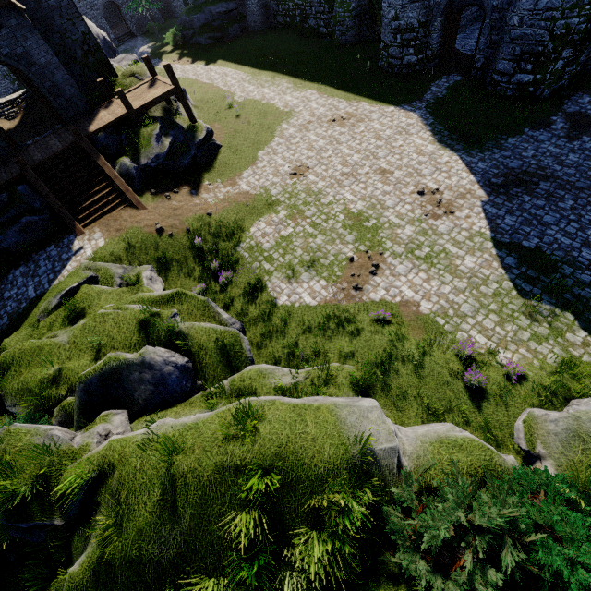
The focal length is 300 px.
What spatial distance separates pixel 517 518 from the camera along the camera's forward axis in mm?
5230

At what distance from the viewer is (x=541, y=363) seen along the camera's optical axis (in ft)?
29.4

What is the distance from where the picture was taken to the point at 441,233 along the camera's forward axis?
40.9ft

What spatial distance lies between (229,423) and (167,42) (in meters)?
47.5

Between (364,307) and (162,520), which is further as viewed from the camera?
(364,307)

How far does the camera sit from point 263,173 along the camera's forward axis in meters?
17.4

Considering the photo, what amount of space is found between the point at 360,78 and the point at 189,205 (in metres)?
16.6

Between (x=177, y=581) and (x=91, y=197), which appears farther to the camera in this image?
(x=91, y=197)

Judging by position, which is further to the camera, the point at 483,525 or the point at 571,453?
the point at 571,453

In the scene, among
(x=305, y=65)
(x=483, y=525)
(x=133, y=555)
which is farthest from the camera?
(x=305, y=65)

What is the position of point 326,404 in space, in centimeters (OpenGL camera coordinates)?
(72, -251, -683)

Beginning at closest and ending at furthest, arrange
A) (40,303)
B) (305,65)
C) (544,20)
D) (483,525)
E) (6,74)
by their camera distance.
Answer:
(483,525), (40,303), (544,20), (305,65), (6,74)

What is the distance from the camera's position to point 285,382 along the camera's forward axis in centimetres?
930

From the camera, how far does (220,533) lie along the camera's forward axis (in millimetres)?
5395

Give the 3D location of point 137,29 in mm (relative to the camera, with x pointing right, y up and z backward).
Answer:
(-22660, 38119, -42281)

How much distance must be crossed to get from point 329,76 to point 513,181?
54.5ft

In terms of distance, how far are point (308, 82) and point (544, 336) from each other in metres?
23.2

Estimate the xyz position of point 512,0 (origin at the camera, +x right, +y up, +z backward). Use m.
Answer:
(11.38, 15.44, -15.47)

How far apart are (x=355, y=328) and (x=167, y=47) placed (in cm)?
4317

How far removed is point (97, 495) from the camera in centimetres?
630

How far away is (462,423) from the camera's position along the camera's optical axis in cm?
821

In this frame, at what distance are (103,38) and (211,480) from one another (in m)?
32.9

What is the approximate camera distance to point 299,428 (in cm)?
629
